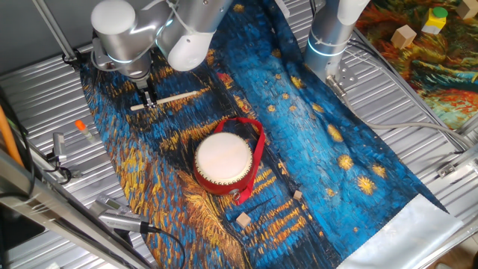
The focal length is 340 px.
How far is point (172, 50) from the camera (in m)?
0.766
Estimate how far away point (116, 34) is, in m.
0.758
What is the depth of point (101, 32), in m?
0.753
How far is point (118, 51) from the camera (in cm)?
81.1
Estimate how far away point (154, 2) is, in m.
0.791
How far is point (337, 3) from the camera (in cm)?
90.5
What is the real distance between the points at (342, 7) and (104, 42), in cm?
60.2
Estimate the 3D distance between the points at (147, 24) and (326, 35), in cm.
52.7
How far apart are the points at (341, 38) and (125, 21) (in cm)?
61.6
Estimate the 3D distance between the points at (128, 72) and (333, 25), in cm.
58.2
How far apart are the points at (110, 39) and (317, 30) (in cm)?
59.1
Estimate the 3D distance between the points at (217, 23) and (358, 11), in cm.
43.0
